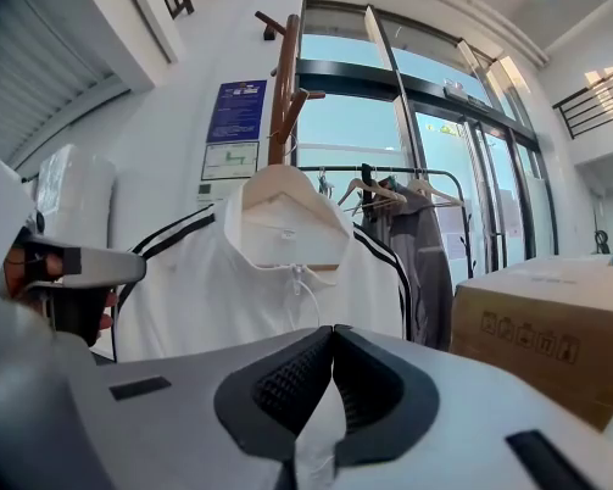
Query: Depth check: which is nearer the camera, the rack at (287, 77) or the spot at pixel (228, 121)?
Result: the rack at (287, 77)
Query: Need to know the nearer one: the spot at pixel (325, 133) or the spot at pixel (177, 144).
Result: the spot at pixel (177, 144)
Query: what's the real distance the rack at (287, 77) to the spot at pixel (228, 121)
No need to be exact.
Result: 79 cm
